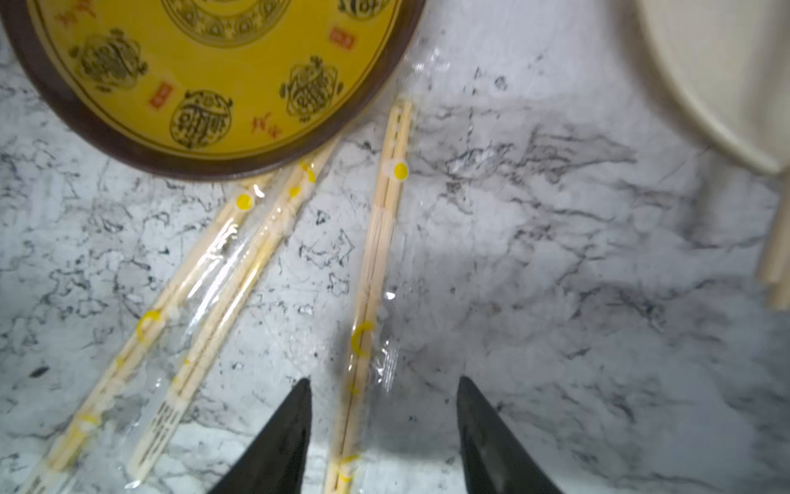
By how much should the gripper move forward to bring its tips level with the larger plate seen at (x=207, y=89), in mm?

57 mm.

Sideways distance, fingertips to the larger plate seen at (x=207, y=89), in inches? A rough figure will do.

Left 3 in.

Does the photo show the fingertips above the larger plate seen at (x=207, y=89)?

No.

